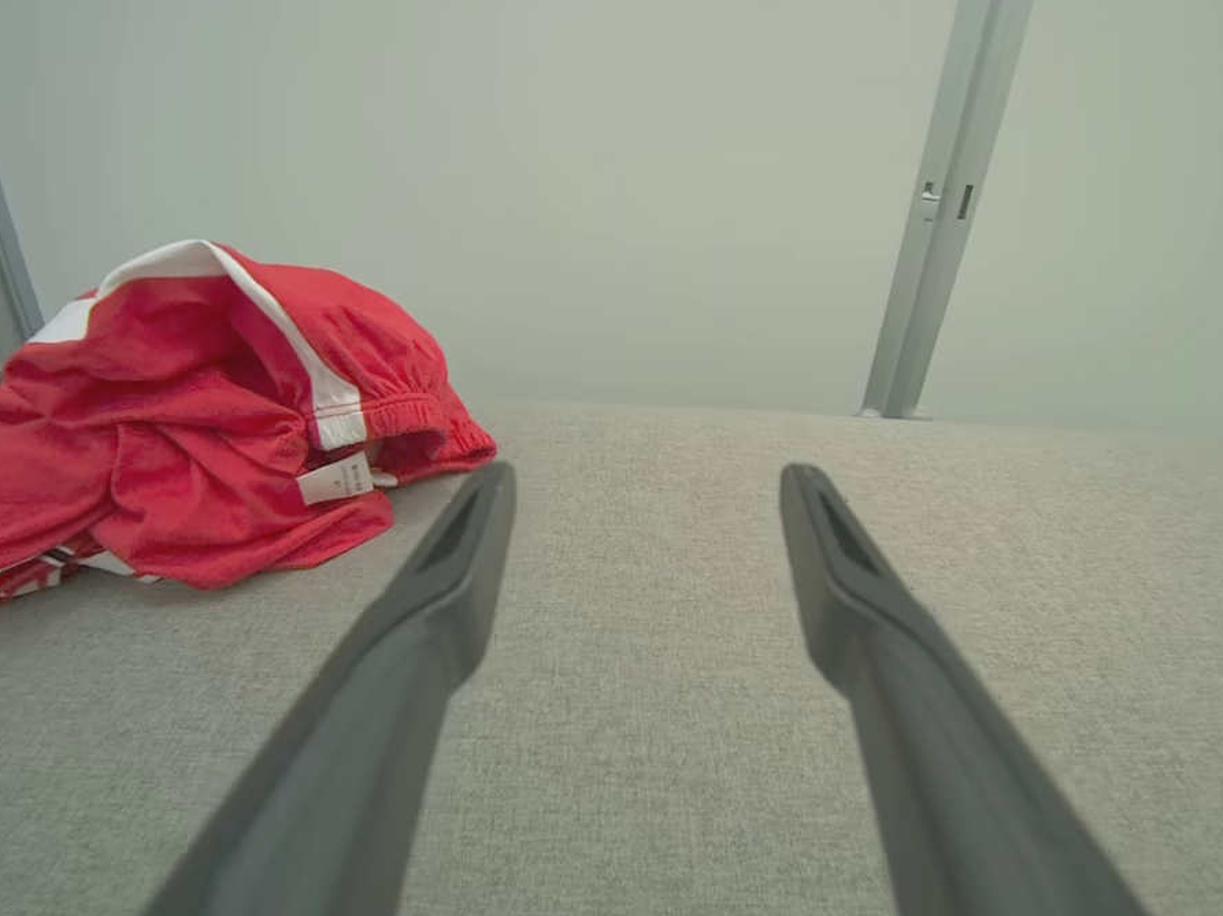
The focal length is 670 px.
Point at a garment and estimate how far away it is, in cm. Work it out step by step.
Pixel: (233, 371)
Edges: (131, 262), (205, 588)
Apparent span = √((205 − 131)² + (588 − 262)²) = 334 px
True span ≈ 12.9 cm
Distance = focal length × true span ÷ apparent span = 670 × 12.9 ÷ 334 = 25.9 cm
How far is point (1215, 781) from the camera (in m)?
0.225
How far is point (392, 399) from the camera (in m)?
0.294
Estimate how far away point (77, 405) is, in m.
0.253
